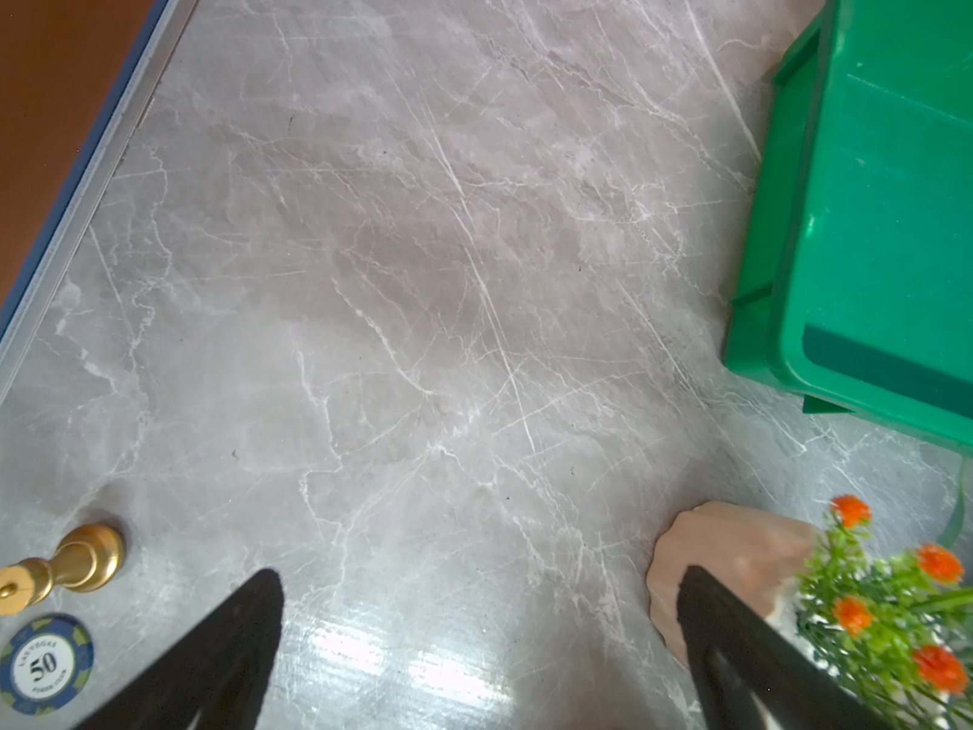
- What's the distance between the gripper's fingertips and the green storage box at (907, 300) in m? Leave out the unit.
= 0.338
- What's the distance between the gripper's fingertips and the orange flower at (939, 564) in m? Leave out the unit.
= 0.114
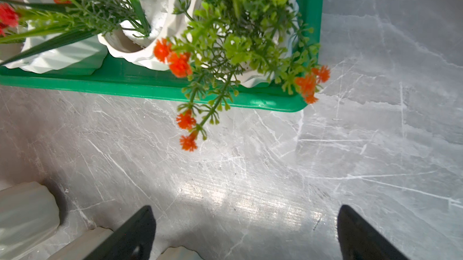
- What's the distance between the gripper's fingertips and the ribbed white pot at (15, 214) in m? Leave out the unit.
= 0.366
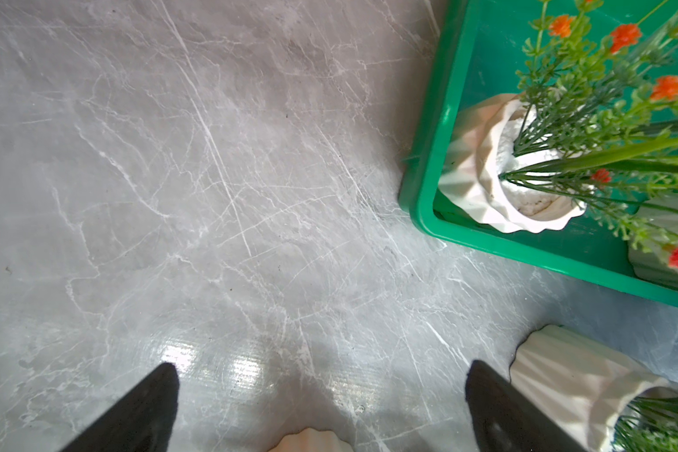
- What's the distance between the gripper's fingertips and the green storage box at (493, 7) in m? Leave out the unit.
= 0.308
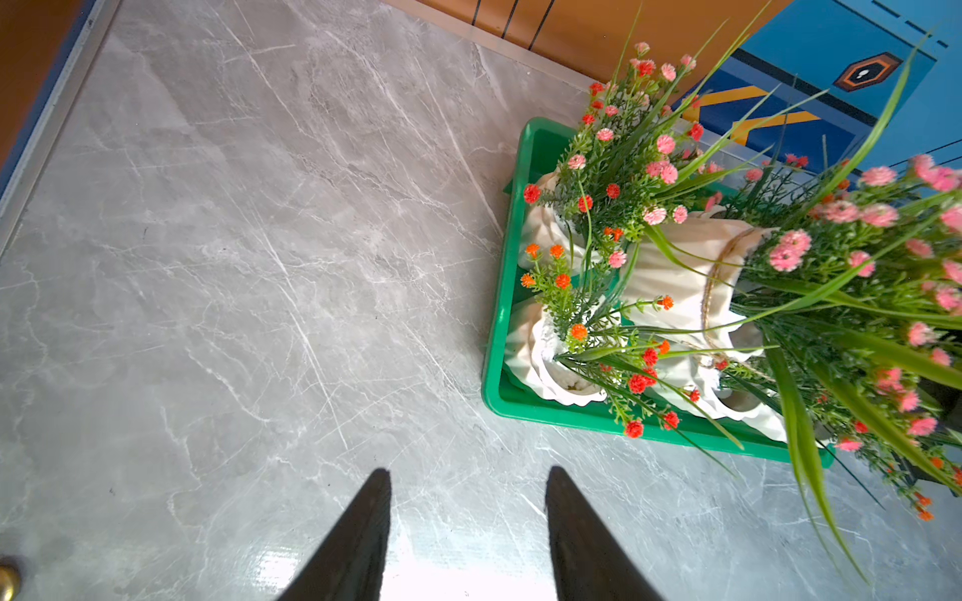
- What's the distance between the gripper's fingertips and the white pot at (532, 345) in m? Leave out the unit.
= 0.167
